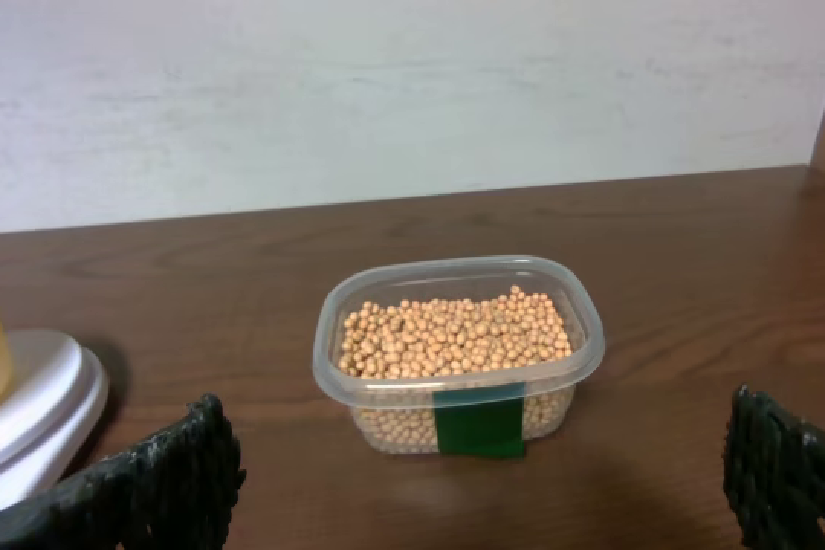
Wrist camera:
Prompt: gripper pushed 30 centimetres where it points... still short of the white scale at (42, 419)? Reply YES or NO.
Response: NO

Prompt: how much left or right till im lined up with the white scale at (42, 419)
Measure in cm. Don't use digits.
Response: left by twenty-five centimetres

